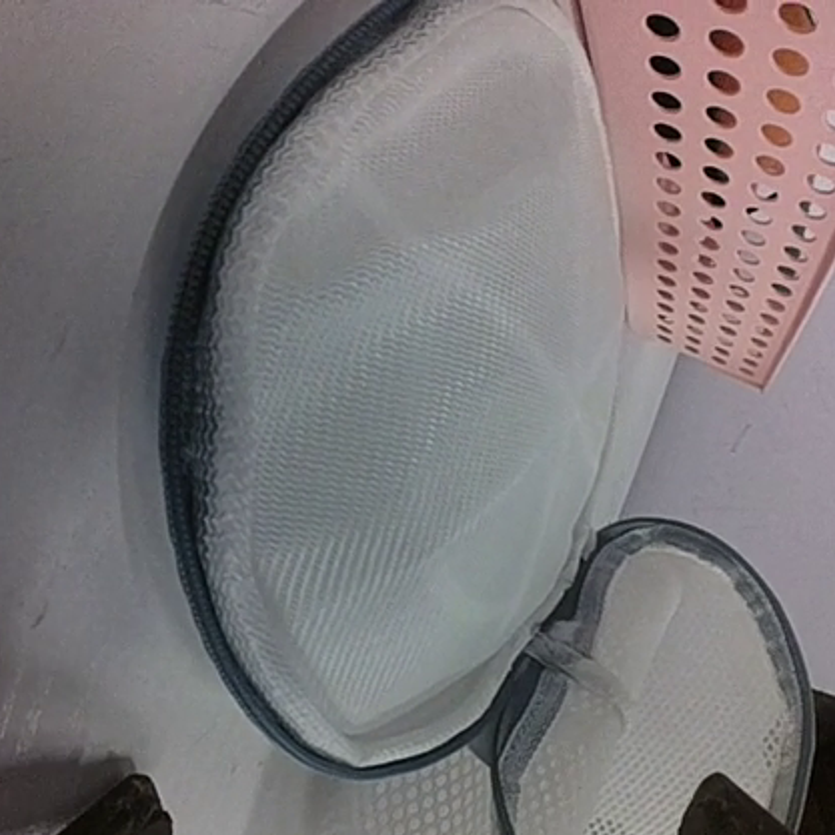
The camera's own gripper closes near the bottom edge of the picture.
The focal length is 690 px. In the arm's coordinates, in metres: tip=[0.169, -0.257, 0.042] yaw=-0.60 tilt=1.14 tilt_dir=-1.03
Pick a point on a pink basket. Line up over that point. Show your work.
Pink basket: at (755, 111)
Going straight down, the gripper lands at: (296, 754)
Offset right in the image ≈ 0.162 m
Offset up in the image ≈ 0.059 m
Image right, in the arm's axes = (cos(yaw), sin(yaw)) = (cos(-0.60), sin(-0.60)) = (0.825, -0.565)
Image up, in the arm's axes = (-sin(yaw), cos(yaw)) = (0.565, 0.825)
Move = offset right × image right + offset up × image up = 0.162 × (0.825, -0.565) + 0.059 × (0.565, 0.825) = (0.167, -0.043) m
Goal = tip + move = (0.169, -0.257) + (0.167, -0.043) = (0.336, -0.300) m
Distance to move = √(0.167² + (-0.043)²) = 0.172 m
Lined up before the move (within 0.02 m)? 0.172 ≥ 0.02, so no
